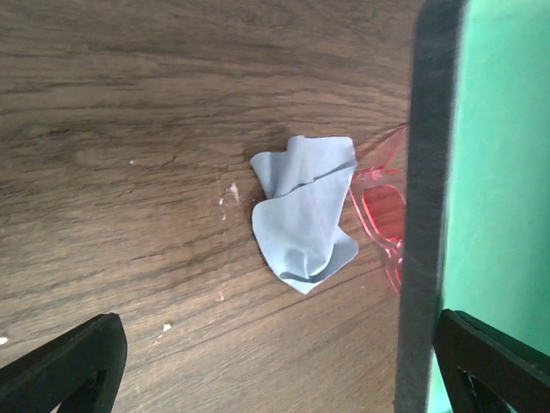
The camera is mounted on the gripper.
How far does the spot at pixel (142, 208) lie from the point of view of this shot? Roughly is fine. -> 17 centimetres
Which is closer to where the photo was taken from, the spot at pixel (157, 229) or the spot at pixel (386, 216)? -> the spot at pixel (157, 229)
If you stretched a string from the spot at pixel (485, 346) straight to the spot at pixel (386, 216), how long would it be? Roughly is fine. -> 22 centimetres
The spot at pixel (210, 57) is how far from the camera? Roughly is fine. -> 19 centimetres
